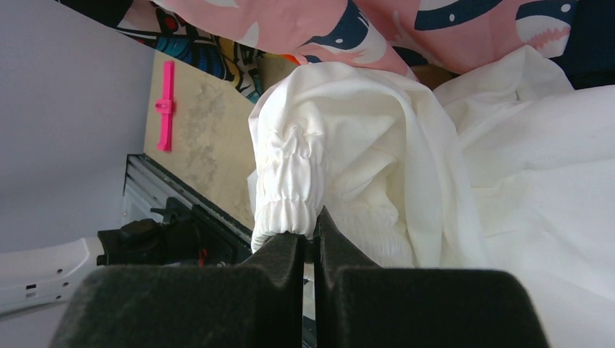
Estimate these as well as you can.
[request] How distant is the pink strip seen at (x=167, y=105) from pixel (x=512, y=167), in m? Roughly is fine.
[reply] About 0.53 m
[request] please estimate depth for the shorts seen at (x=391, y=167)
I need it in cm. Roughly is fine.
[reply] About 17 cm
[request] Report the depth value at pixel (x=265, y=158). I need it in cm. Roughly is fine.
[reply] About 13 cm
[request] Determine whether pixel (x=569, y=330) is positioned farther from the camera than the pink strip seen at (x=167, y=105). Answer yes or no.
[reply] No
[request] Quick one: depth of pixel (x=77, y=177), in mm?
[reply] About 623 mm
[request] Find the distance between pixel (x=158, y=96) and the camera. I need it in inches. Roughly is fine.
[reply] About 23 in
